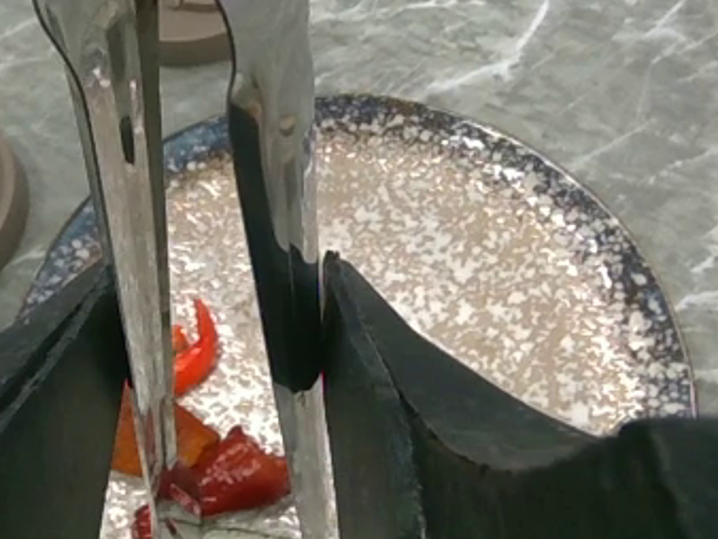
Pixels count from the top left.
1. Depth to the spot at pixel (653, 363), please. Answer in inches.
Approx. 13.8 in
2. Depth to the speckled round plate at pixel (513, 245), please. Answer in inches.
Approx. 14.9 in
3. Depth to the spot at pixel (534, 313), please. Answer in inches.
Approx. 14.4 in
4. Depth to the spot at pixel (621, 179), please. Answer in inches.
Approx. 16.0 in
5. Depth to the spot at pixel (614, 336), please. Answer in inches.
Approx. 14.1 in
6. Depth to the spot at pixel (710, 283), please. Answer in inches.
Approx. 15.1 in
